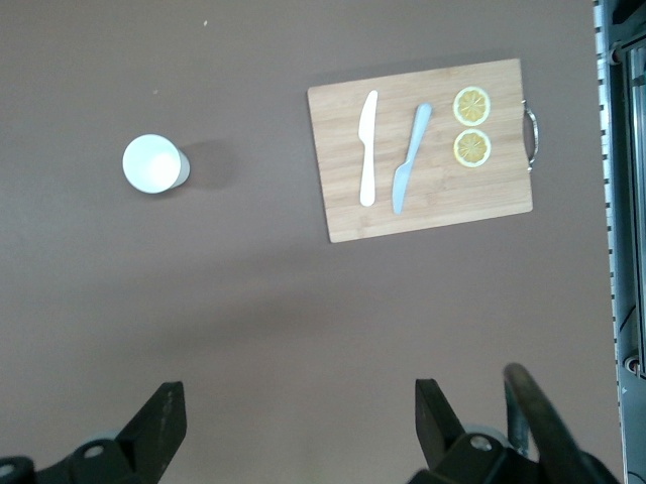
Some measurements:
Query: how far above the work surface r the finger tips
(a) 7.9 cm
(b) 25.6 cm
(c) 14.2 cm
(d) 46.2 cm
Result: d
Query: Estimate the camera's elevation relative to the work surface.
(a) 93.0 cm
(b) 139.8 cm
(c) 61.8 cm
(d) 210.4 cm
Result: c
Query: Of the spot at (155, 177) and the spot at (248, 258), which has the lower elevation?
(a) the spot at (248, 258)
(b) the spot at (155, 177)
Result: a
